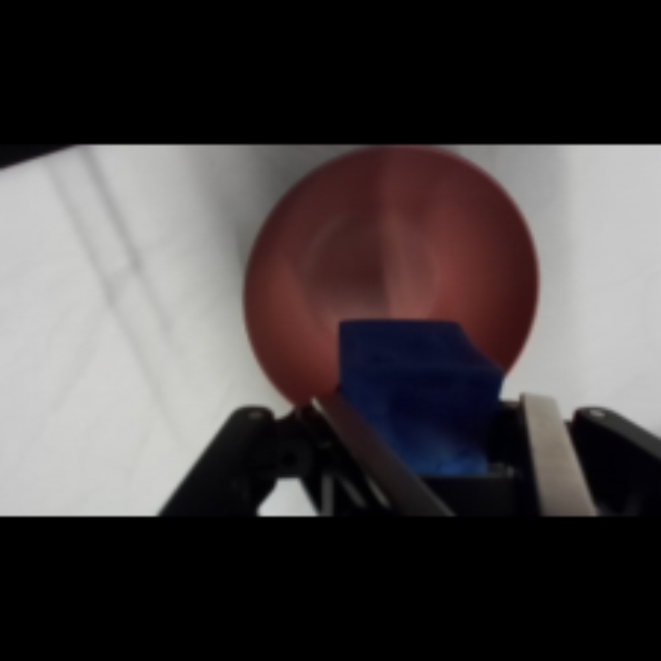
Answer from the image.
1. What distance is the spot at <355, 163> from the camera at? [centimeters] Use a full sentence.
In this image, the depth of the spot at <355, 163> is roughly 21.4 centimeters.
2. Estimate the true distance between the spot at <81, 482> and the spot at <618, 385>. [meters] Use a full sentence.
The vector from the spot at <81, 482> to the spot at <618, 385> has a length of 0.454 meters.
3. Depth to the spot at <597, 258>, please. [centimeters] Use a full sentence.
The depth of the spot at <597, 258> is 26.2 centimeters.
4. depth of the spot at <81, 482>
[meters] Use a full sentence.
Along the camera's viewing axis, the spot at <81, 482> is 0.302 meters out.
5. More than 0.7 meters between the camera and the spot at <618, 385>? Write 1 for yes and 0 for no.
0
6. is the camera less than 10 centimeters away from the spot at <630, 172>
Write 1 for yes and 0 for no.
0
